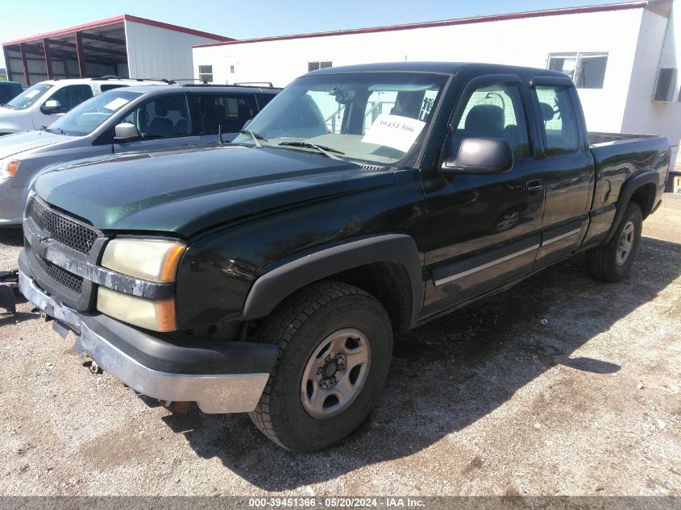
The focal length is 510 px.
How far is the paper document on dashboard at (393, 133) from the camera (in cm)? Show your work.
Edge pixels: (366, 129), (415, 141)
Actual span ≈ 29.4 cm
Span in the image = sqrt((415 - 366)^2 + (141 - 129)^2) = 50 px
Distance from the camera = focal length * actual span / span in the image = 510 * 29.4 / 50 = 299.9 cm
